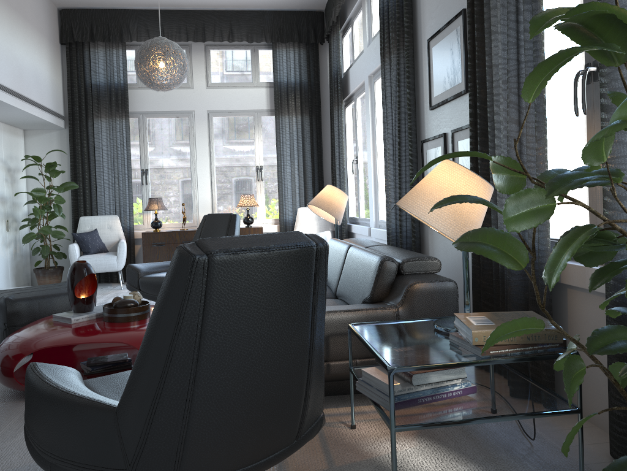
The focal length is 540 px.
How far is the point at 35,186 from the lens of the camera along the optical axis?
6.57m

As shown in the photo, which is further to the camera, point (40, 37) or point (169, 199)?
point (169, 199)

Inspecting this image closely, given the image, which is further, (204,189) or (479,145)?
(204,189)

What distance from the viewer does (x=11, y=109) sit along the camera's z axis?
205 inches

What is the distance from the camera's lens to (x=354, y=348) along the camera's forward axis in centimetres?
224

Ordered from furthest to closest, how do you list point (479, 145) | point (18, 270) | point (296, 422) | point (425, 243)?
point (18, 270), point (425, 243), point (479, 145), point (296, 422)

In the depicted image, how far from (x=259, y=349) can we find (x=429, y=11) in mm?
2994

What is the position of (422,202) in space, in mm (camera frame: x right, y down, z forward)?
(374, -38, 1858)

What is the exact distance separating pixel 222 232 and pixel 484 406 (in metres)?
3.25

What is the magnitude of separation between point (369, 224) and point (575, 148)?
3.51 metres

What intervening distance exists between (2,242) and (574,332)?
5.72 m

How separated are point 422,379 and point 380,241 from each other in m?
3.48

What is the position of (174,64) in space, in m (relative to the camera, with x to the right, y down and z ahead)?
(-1.32, -1.42, 5.16)

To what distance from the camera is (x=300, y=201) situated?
6.89 metres

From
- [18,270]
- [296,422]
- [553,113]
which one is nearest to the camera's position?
[296,422]

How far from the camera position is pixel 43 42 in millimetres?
5941

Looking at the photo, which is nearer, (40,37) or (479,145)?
(479,145)

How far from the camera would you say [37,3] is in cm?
578

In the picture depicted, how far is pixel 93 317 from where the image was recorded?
2.91 m

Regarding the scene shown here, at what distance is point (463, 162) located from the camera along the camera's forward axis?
10.2ft

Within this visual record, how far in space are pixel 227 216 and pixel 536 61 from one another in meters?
3.05

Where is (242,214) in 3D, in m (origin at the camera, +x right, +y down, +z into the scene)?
(-0.90, 0.01, 6.94)

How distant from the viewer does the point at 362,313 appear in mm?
2249
